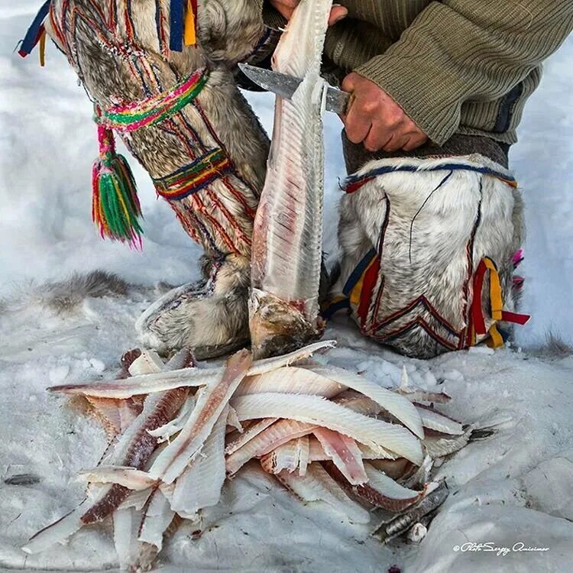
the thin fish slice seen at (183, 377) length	0.33 metres
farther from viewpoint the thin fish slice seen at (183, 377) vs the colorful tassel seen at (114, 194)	the colorful tassel
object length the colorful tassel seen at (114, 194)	0.16 metres
